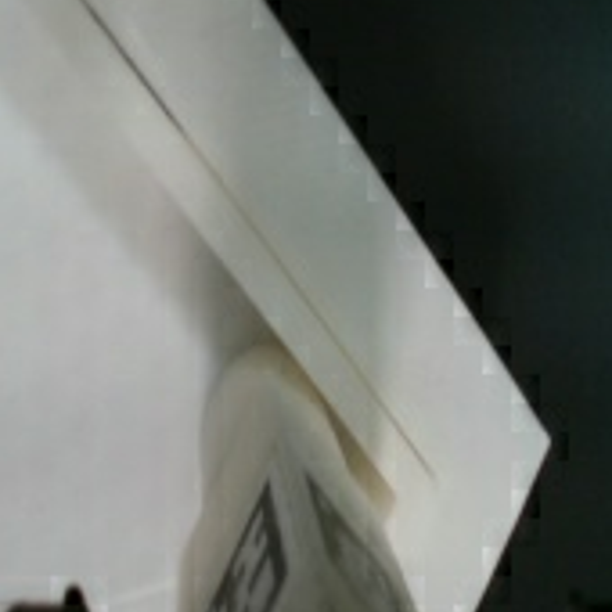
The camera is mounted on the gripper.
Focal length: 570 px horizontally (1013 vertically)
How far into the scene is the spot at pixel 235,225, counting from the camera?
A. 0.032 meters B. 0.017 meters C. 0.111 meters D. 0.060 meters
C

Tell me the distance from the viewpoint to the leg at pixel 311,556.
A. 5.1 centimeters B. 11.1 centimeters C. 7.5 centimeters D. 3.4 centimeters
C

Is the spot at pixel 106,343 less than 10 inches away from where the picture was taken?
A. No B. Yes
B

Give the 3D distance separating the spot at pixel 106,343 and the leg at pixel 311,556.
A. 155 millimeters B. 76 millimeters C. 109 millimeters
B

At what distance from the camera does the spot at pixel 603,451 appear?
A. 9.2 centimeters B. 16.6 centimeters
B

